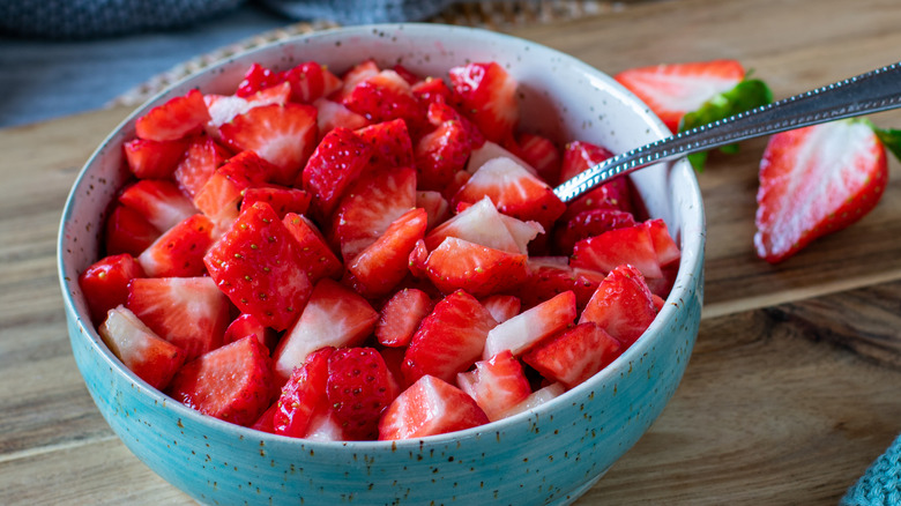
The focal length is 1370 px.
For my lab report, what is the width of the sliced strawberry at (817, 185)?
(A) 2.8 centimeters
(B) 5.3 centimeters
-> A
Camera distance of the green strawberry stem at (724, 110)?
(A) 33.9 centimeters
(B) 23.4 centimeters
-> A
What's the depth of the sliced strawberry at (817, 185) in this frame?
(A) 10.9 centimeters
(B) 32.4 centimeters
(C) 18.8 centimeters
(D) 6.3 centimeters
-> B
